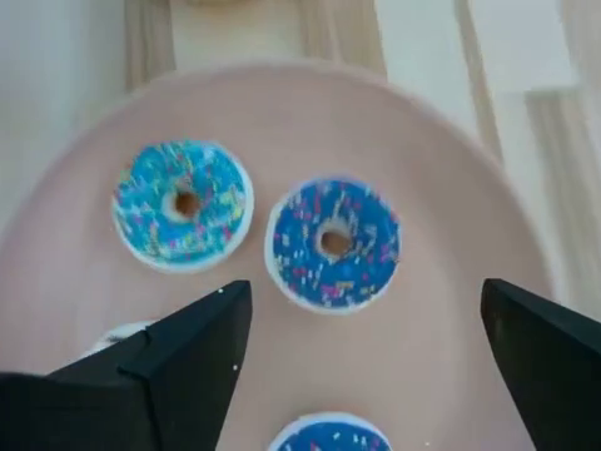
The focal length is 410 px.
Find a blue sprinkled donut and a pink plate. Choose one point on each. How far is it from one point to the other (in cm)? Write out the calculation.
Blue sprinkled donut: at (182, 236), depth ≈ 12.6 cm
Pink plate: at (390, 363), depth ≈ 14.0 cm
Offset across the image ≈ 8.0 cm
Depth offset = 14.0 - 12.6 = 1.4 cm
Straight-line distance = √(offset across the image² + depth offset²) = √(8.0² + 1.4²) = 8.1 cm
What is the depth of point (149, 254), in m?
0.124
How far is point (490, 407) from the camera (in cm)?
13.4
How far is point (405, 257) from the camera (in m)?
0.144
